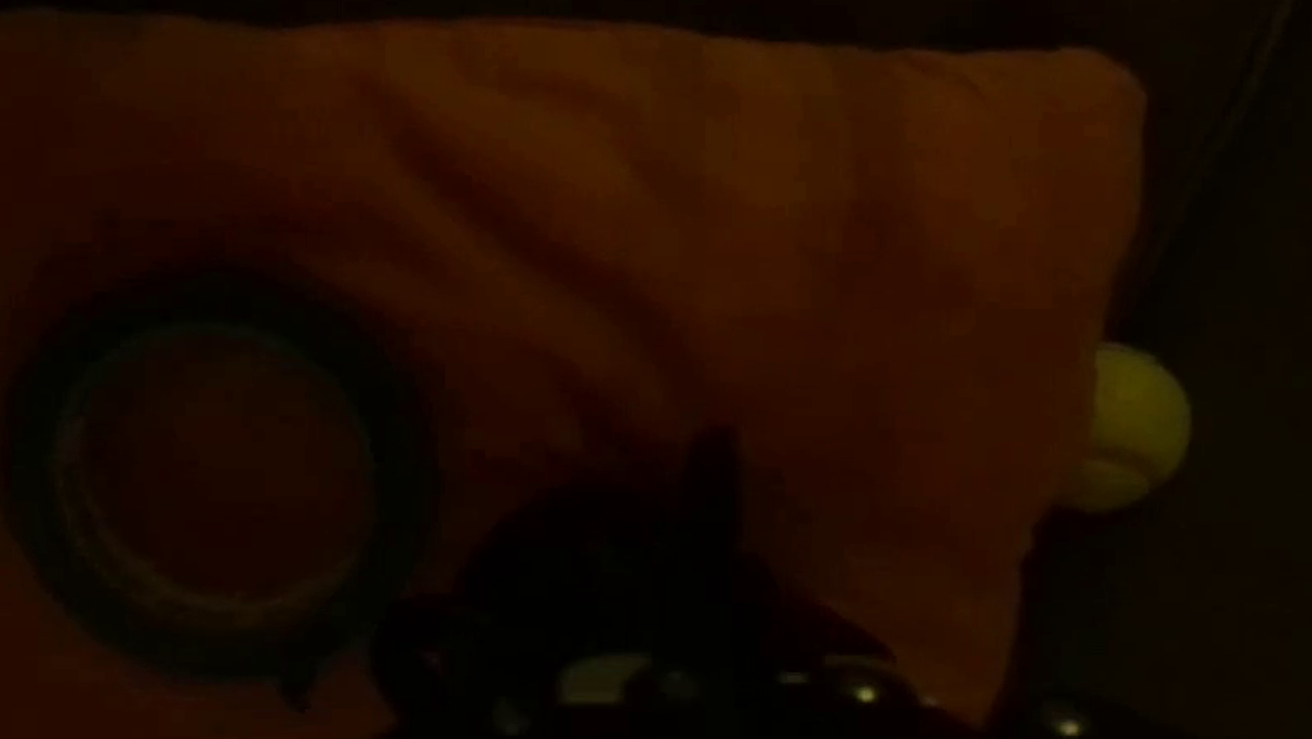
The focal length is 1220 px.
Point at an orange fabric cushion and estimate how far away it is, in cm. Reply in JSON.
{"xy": [697, 227], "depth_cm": 31.1}
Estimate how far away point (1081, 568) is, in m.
0.46
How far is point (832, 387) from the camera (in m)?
0.32
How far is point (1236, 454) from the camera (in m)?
0.41
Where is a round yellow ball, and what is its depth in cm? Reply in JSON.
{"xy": [1141, 429], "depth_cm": 40.8}
